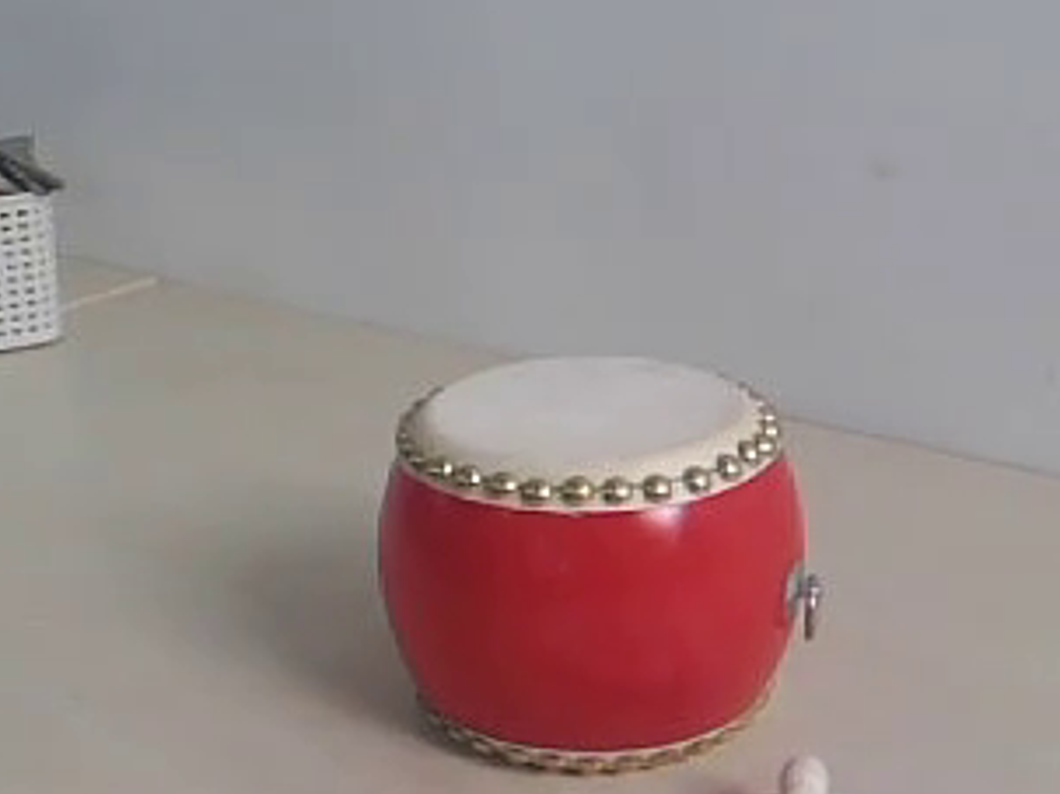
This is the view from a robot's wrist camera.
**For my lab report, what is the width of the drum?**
~13.3cm.

